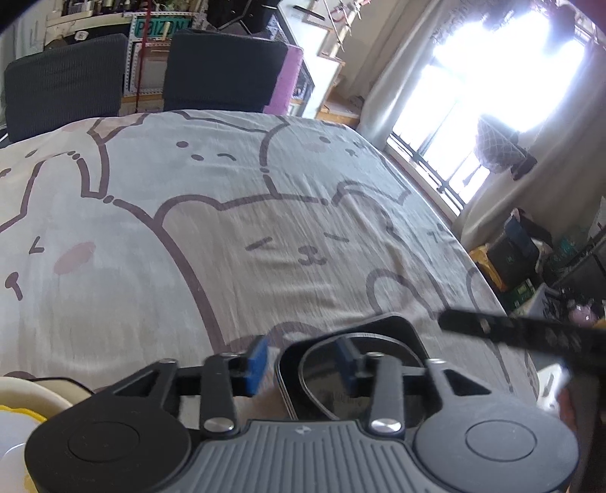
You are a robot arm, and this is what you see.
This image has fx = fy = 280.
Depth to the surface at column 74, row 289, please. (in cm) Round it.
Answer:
19 cm
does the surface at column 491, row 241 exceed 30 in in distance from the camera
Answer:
Yes
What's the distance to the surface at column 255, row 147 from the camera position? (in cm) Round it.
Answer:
41 cm
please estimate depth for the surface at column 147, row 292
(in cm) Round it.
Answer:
22 cm
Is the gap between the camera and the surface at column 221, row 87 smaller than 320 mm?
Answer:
No
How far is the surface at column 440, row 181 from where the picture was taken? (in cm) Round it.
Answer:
225 cm
